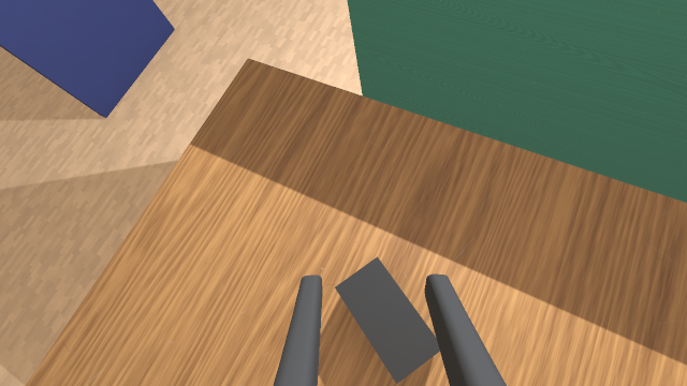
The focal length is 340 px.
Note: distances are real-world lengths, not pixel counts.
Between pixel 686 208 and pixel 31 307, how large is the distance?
1631 millimetres

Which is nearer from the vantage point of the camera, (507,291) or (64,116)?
(507,291)

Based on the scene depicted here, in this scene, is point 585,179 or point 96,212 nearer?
point 585,179

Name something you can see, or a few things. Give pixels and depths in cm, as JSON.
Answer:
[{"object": "block", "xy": [388, 320], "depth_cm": 28.4}]

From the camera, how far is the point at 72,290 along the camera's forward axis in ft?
3.733

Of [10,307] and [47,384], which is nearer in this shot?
[47,384]

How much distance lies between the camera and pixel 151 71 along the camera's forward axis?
4.707 feet

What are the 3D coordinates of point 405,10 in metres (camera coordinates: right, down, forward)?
(0.116, -0.345, 0.643)

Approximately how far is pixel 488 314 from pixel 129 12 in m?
1.584

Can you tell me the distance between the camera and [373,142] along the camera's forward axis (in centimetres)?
40.0

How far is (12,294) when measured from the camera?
1.166 metres

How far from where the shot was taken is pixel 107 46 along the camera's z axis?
1.278 metres

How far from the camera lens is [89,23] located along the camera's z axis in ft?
3.921

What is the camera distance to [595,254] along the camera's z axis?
12.73 inches

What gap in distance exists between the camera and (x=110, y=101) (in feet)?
4.474

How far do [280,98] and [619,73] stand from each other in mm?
550

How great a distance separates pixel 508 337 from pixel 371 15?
2.067ft

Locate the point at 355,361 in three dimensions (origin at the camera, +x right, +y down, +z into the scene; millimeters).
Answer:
(12, 159, 322)
